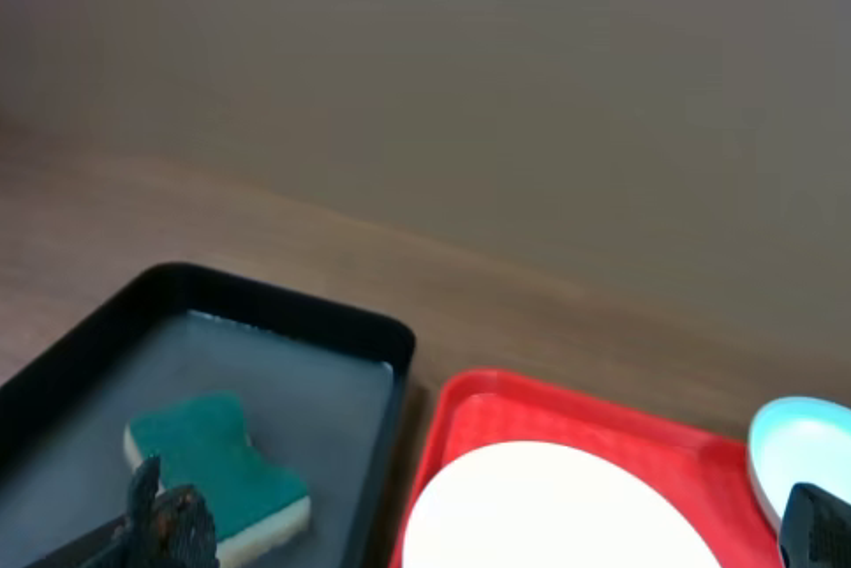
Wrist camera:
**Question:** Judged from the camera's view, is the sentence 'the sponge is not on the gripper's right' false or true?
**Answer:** true

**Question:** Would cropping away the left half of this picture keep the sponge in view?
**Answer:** no

